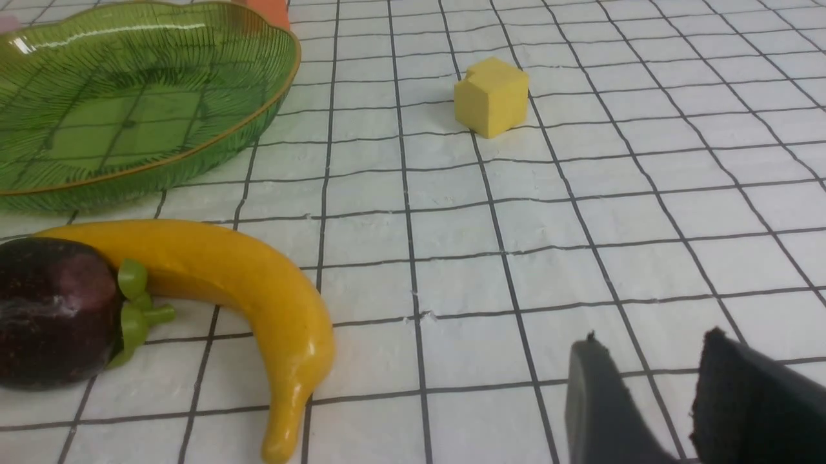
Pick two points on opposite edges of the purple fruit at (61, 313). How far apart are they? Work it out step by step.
Real size ~ 6.0 cm
Edge pixels: (61, 240), (61, 385)
Size in pixels = 385 - 240 = 145 px
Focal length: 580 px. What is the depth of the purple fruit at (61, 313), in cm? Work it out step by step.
Distance = focal length * real size / size in pixels = 580 * 6.0 / 145 = 24.0 cm
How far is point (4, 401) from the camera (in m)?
0.25
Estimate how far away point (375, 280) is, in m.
0.30
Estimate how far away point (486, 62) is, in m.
0.37
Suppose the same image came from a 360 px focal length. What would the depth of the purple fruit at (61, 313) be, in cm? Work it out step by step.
Distance = focal length * real size / size in pixels = 360 * 6.0 / 145 = 14.9 cm
